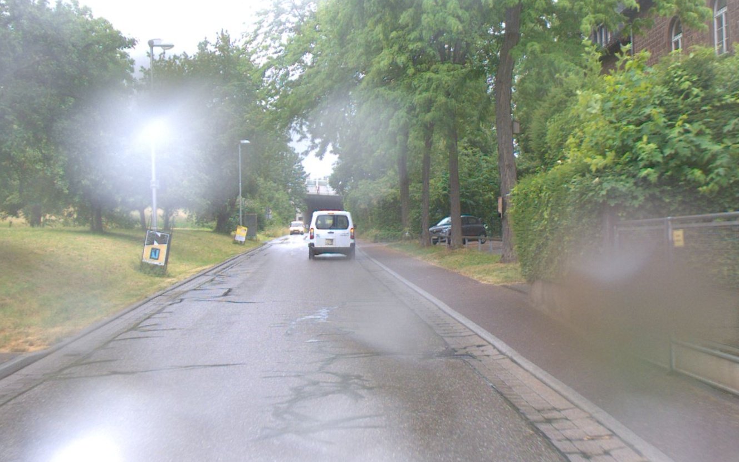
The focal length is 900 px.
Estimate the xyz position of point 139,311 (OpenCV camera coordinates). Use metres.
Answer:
(-4.18, 1.39, 16.61)

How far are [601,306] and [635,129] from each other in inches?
80.7

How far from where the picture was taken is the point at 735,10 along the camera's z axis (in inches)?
1137

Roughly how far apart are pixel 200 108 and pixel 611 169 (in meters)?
53.6

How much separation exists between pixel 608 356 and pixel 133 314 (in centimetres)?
931

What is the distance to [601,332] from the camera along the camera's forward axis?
1074cm

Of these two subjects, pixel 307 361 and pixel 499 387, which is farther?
pixel 307 361

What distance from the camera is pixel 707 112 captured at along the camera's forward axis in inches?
420

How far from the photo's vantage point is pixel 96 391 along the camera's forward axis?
8522mm

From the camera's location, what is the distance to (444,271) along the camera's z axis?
79.0 ft

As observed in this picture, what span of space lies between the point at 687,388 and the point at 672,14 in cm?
1224

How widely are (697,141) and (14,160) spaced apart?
47.1ft

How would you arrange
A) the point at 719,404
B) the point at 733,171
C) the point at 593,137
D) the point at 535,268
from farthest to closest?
the point at 535,268 > the point at 593,137 > the point at 733,171 > the point at 719,404

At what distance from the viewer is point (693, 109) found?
10645mm

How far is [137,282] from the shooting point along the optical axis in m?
22.3

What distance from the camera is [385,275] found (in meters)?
24.9

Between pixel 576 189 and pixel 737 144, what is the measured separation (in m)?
1.87

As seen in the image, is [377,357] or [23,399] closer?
[23,399]

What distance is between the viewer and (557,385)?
8.33 meters

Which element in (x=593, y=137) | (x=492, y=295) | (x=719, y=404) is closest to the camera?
(x=719, y=404)

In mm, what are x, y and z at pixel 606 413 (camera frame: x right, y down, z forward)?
(1872, 1375, 7063)

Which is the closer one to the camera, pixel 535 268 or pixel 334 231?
pixel 535 268

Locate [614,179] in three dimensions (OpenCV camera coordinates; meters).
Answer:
(2.84, -0.57, 10.30)
